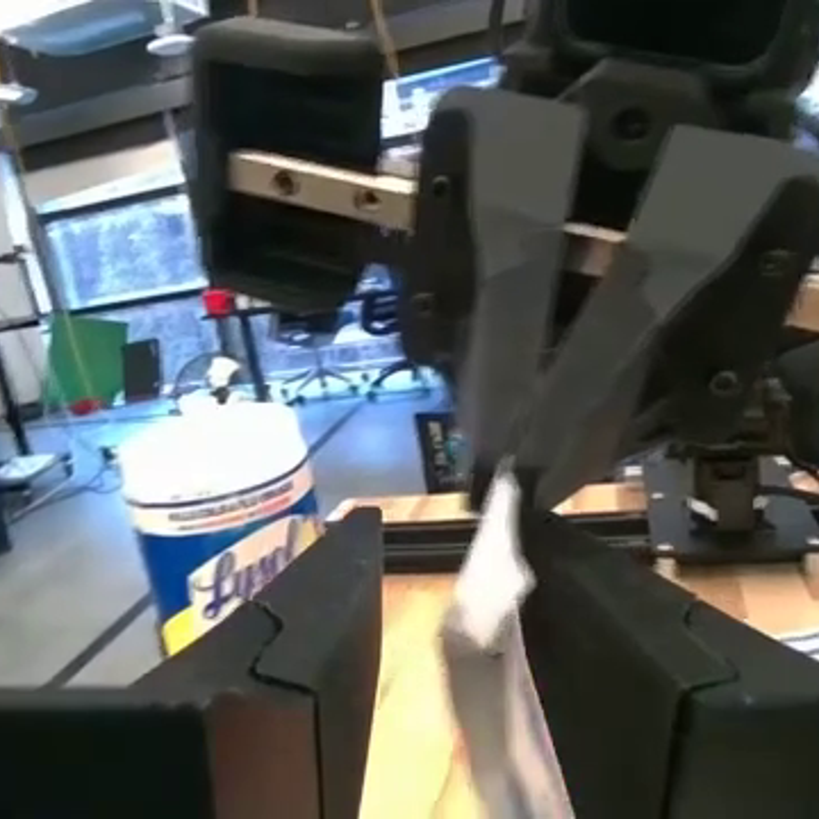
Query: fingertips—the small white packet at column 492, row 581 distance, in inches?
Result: I'd put it at 0.9in.
